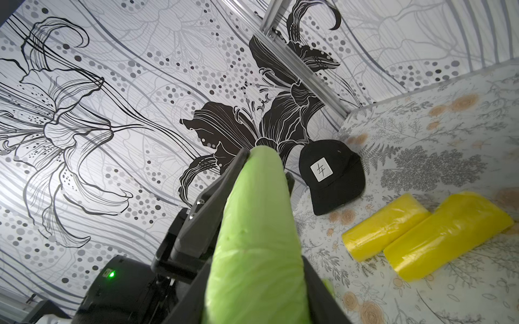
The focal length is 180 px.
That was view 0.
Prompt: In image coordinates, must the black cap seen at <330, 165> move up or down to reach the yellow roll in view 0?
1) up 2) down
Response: 2

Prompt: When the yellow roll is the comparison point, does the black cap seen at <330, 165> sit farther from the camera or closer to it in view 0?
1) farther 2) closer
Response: 1

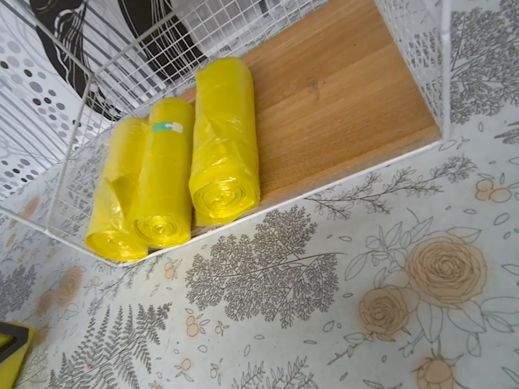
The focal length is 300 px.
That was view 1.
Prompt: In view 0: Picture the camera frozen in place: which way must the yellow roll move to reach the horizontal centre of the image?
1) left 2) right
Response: 1

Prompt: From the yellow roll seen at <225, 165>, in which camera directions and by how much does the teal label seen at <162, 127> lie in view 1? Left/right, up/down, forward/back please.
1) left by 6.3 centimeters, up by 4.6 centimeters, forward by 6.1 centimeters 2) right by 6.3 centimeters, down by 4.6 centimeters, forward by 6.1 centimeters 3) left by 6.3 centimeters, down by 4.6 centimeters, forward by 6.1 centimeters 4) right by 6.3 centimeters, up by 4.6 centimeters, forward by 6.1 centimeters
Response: 1

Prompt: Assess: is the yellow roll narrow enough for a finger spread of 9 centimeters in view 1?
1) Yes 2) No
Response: 1

